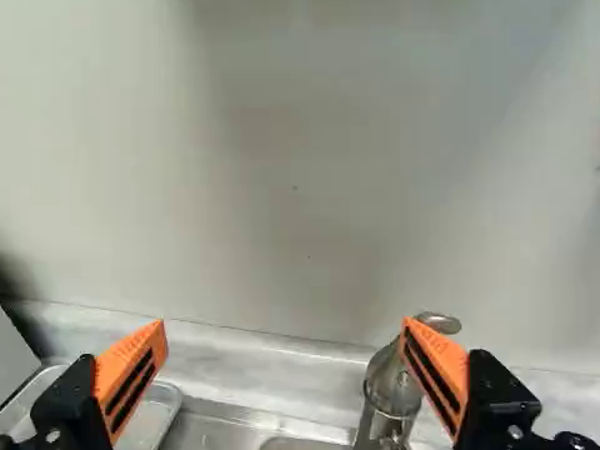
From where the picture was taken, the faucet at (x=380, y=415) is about 236 millimetres away.
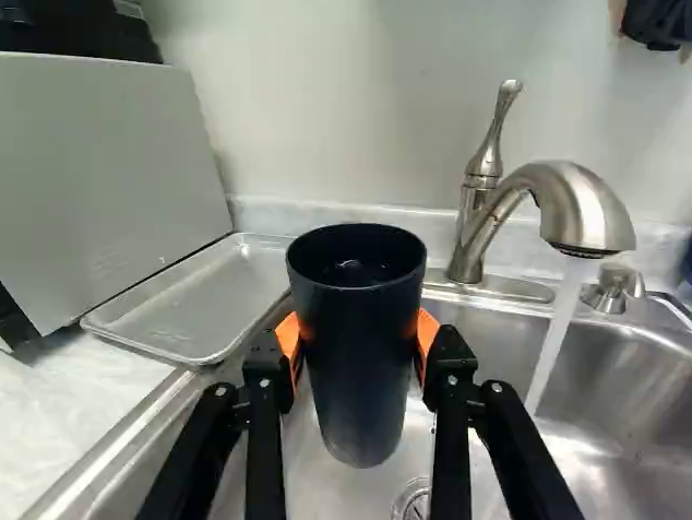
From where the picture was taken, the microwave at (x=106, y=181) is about 356 millimetres away.
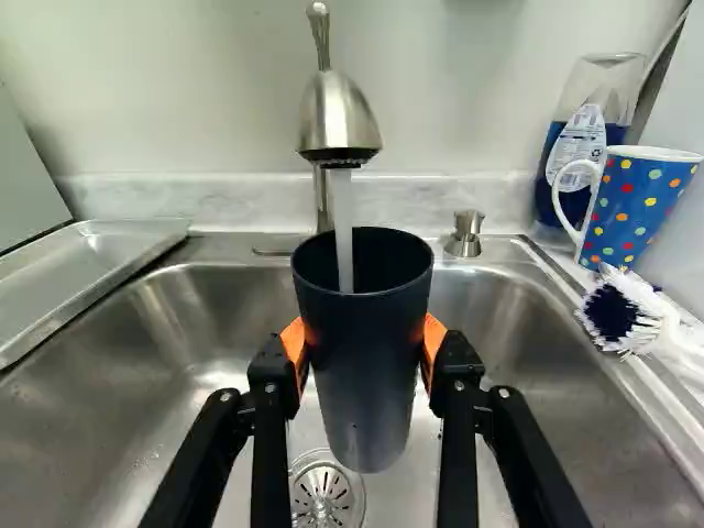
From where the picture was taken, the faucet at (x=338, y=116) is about 144 millimetres away.
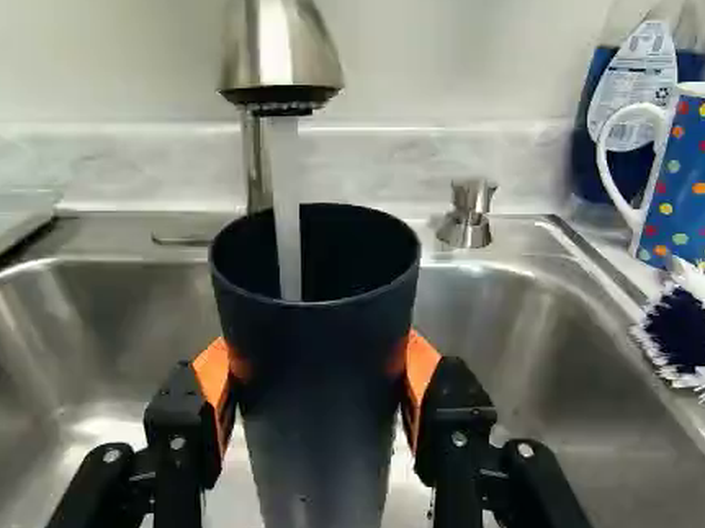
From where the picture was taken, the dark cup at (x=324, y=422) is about 129 millimetres away.
